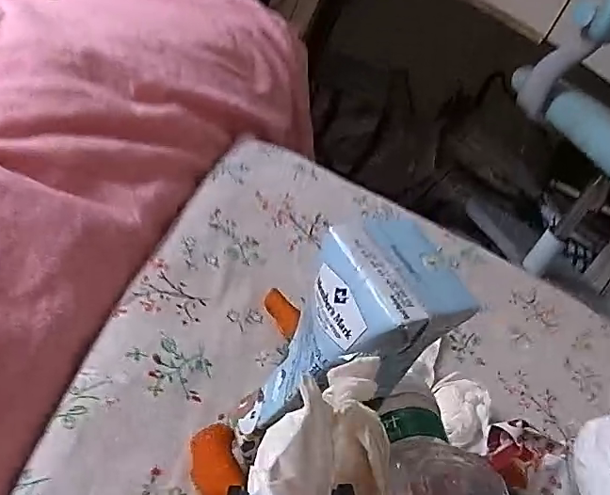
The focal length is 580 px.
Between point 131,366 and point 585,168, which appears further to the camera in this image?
point 585,168

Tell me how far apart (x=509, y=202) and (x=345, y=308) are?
54.82 inches

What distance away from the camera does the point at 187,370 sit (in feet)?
0.901

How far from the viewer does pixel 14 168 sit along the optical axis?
0.289m

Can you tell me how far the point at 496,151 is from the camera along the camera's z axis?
4.901 feet

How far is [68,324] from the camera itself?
0.259 m

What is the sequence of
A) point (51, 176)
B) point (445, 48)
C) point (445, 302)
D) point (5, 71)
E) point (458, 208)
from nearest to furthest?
point (445, 302) < point (51, 176) < point (5, 71) < point (458, 208) < point (445, 48)

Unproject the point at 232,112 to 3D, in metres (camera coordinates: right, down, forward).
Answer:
(-0.060, -0.116, 0.484)

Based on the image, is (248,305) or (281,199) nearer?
(248,305)

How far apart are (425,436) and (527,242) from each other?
1.061 meters

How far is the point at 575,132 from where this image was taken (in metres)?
0.818

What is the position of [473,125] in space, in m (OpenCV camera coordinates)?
(0.447, -0.339, 1.499)

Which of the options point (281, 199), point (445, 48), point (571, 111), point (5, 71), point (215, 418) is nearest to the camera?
point (215, 418)

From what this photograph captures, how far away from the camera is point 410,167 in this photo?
4.757ft

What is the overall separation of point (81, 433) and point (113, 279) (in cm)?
9.6

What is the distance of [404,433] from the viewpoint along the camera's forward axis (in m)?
0.225

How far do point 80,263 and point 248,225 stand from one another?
13.3 cm

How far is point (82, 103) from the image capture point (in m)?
0.350

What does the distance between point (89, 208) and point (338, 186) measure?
0.225 meters

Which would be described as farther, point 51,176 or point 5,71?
point 5,71

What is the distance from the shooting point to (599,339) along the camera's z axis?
0.486 metres

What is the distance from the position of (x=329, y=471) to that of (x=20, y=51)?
1.207ft

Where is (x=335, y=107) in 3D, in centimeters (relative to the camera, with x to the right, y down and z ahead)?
(7.5, -34.4, 139.2)
